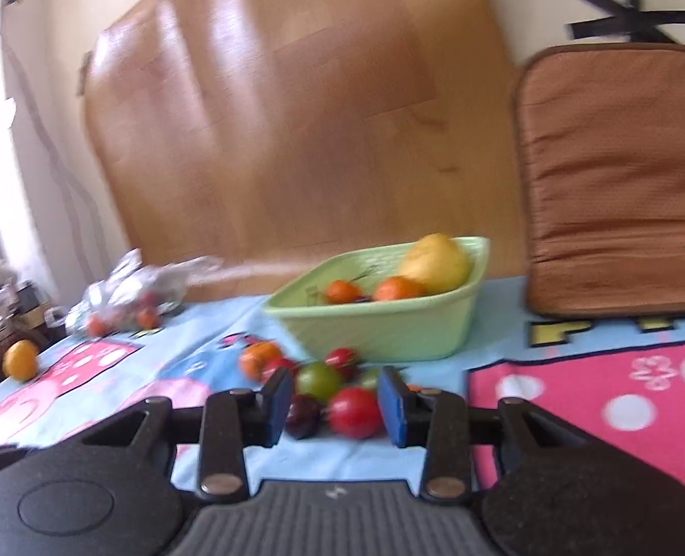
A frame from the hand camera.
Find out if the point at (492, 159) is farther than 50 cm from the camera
No.

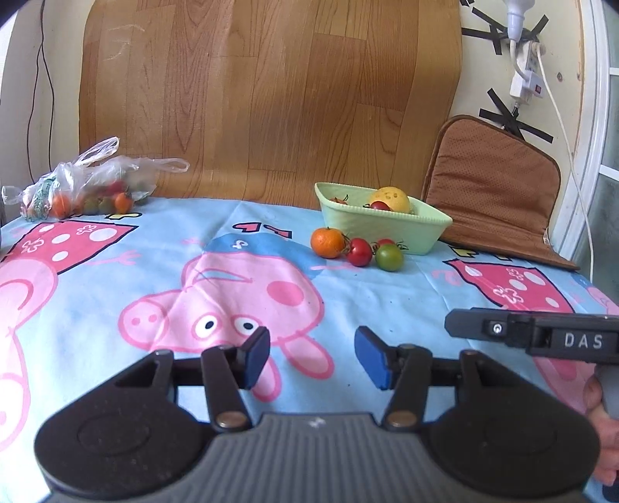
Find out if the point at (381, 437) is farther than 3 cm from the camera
Yes.

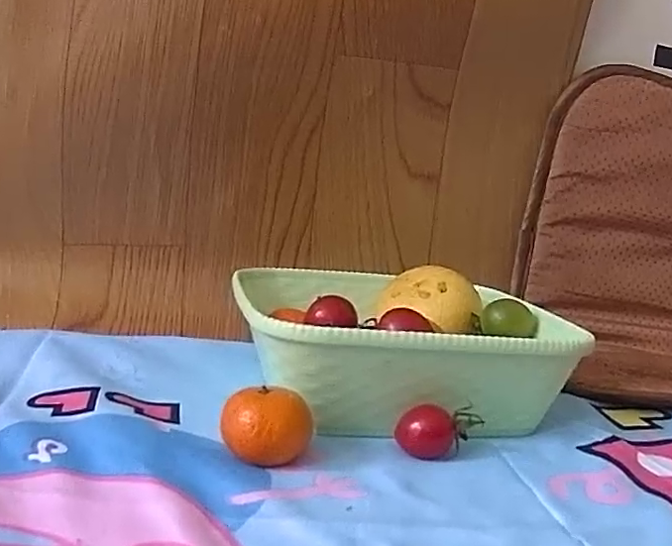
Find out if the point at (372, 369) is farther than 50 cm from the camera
No.

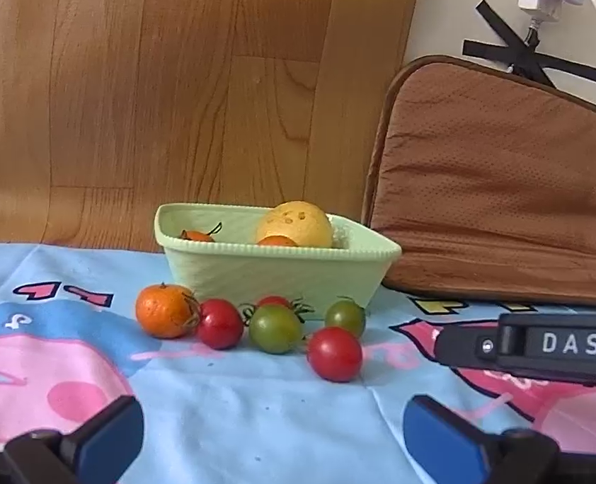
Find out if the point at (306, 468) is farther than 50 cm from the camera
No.

